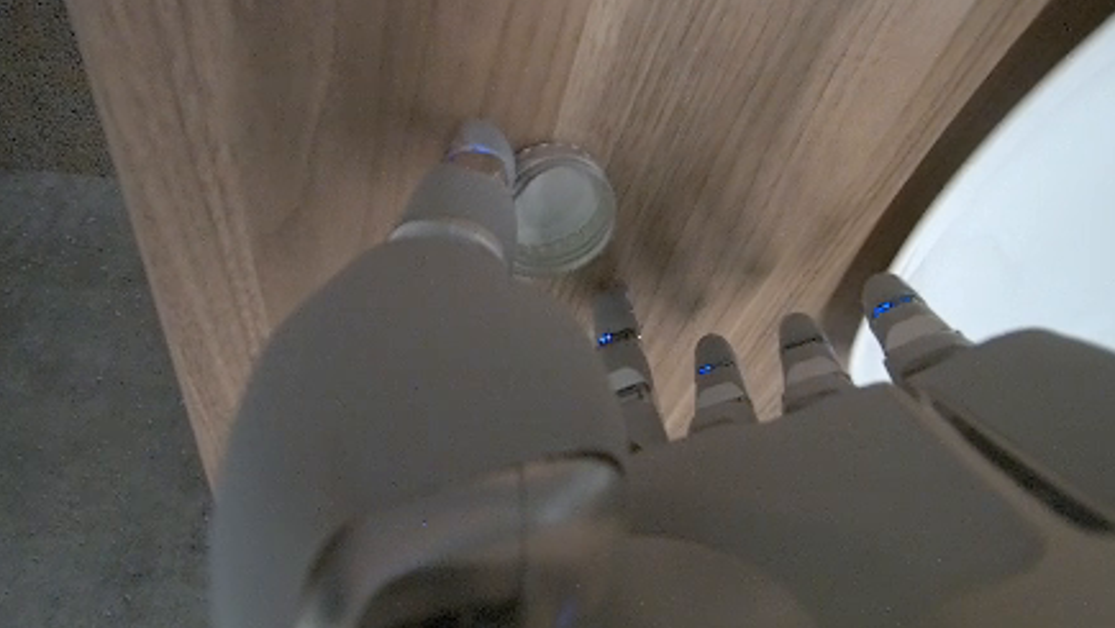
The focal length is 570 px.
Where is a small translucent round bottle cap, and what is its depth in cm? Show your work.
Pixel: (565, 193)
Endpoints: (565, 144), (565, 272)
Size in the image = 272 - 144 = 128 px
Physical size ≈ 3.6 cm
Distance = focal length × physical size / size in the image = 570 × 3.6 / 128 = 16.0 cm
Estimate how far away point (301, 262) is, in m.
0.172
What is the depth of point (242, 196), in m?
0.152
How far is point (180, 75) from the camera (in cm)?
12.7
